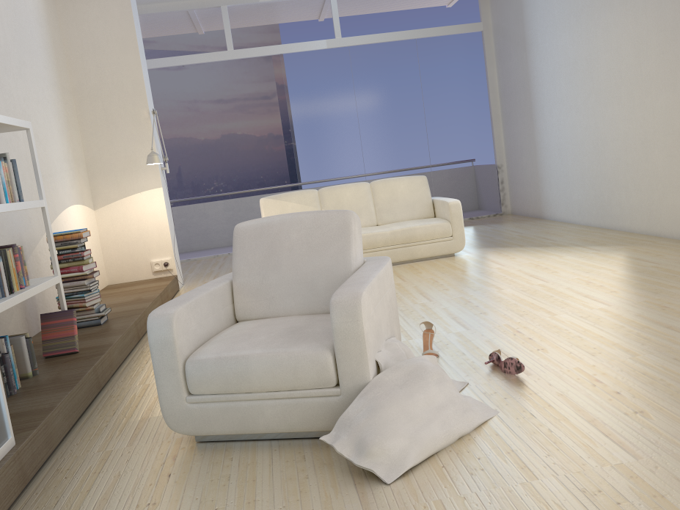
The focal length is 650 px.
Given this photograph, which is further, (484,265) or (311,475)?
(484,265)

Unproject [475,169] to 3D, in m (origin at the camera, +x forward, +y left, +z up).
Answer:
(9.76, -2.05, 1.28)

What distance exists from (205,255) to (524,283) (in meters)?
5.86

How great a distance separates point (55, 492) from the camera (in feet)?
8.06

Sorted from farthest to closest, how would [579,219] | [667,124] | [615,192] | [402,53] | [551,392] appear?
[402,53] → [579,219] → [615,192] → [667,124] → [551,392]

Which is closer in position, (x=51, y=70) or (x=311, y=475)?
(x=311, y=475)

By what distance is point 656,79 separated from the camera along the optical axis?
19.0 feet

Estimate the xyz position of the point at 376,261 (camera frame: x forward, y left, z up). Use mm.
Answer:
(3134, -177, -32)

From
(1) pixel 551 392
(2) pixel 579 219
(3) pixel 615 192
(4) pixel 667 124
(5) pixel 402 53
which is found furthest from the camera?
(5) pixel 402 53

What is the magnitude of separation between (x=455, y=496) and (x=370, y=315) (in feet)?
2.57

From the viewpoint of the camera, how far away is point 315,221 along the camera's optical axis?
123 inches

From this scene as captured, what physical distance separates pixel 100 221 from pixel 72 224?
0.80m

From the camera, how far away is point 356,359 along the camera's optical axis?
8.14 feet

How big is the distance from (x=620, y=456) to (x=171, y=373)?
1709mm

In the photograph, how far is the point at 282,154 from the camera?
1631 cm

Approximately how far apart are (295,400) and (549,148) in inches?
259

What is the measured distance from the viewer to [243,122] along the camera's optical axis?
609 inches

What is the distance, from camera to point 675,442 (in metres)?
2.15

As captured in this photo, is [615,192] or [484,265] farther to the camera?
[615,192]

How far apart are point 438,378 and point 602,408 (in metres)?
0.64

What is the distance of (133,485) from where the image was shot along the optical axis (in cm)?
242

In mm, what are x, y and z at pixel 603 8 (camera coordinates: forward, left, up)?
(6471, -2648, 2478)

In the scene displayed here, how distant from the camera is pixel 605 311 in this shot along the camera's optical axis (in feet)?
12.6
